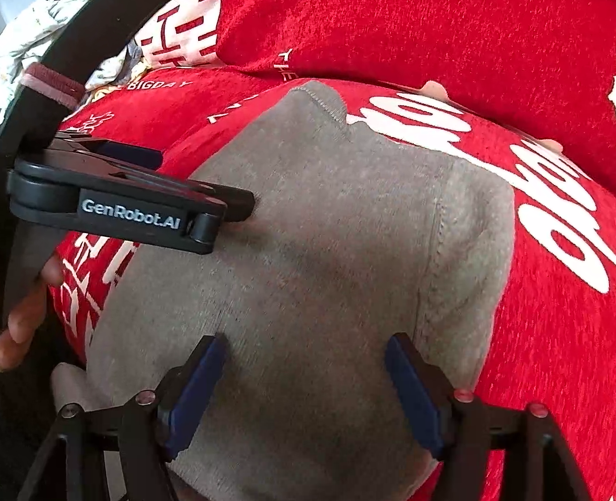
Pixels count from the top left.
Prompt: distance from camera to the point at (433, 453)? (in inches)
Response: 2.3 inches

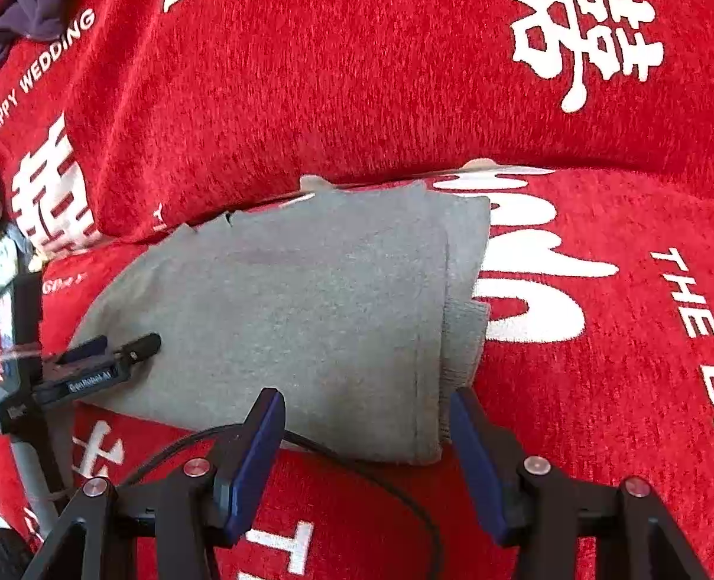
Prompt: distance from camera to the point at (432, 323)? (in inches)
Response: 8.3 inches

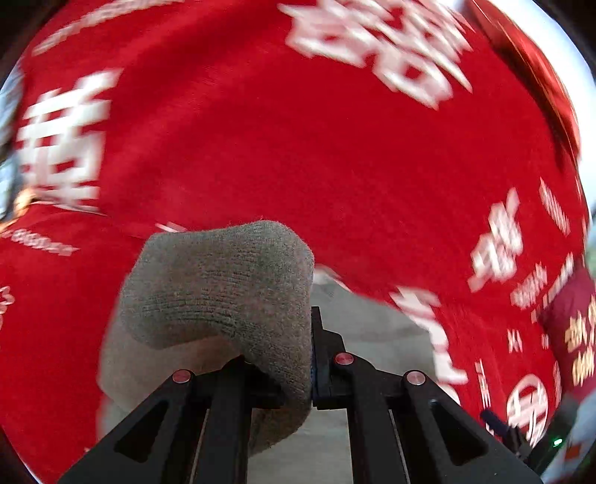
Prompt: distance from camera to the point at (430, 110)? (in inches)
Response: 7.6 inches

